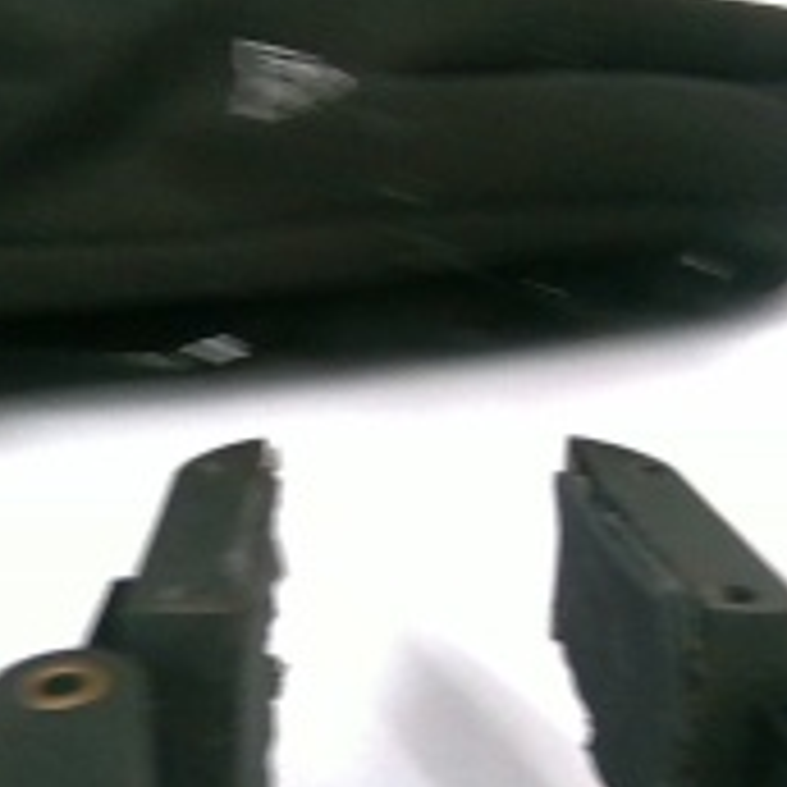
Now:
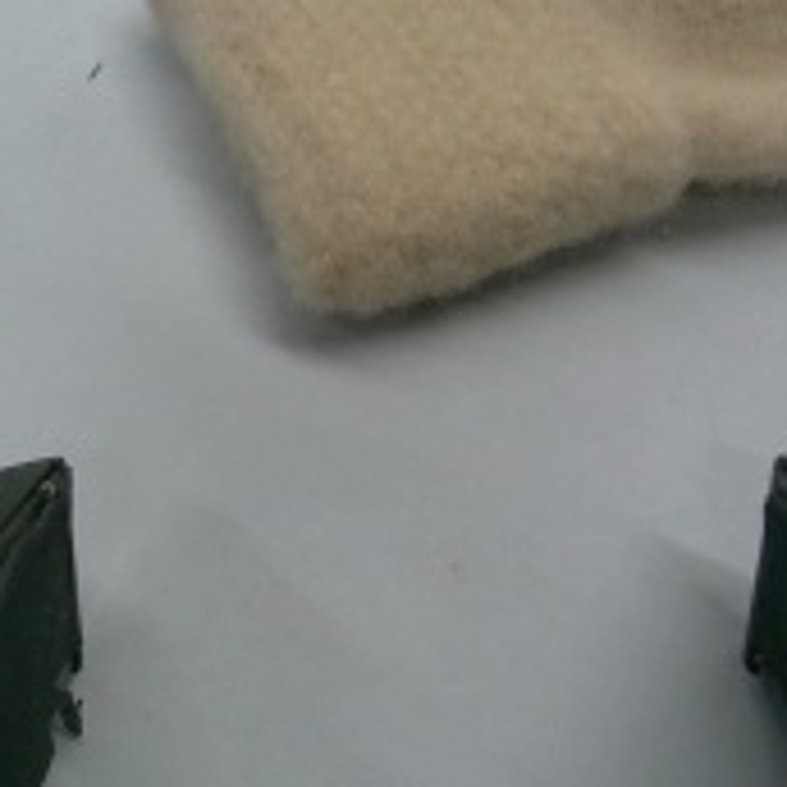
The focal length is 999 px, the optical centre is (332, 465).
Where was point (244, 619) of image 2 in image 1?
out of view
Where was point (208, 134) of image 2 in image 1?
out of view
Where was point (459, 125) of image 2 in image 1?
out of view
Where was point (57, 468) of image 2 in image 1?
on the gripper
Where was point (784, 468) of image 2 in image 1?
on the gripper
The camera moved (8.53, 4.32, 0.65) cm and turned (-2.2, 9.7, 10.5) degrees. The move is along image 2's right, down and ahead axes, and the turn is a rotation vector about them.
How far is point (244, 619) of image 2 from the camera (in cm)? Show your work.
In image 1: out of view, so can't triangulate
Depth ≈ 10.8 cm
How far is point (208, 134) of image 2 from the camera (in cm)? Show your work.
In image 1: out of view, so can't triangulate
Depth ≈ 14.5 cm
